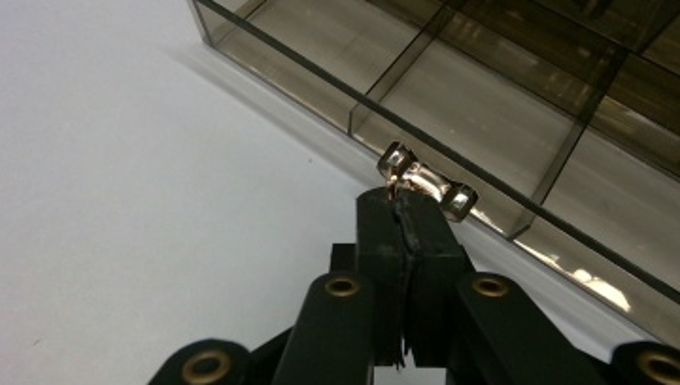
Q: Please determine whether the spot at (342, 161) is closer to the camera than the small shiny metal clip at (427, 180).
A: No
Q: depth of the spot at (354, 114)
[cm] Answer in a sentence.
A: Along the camera's viewing axis, the spot at (354, 114) is 14.9 cm out.
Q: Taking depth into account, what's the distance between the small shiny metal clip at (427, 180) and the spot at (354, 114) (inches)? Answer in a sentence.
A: The actual distance between the small shiny metal clip at (427, 180) and the spot at (354, 114) is close to 1.4 in.
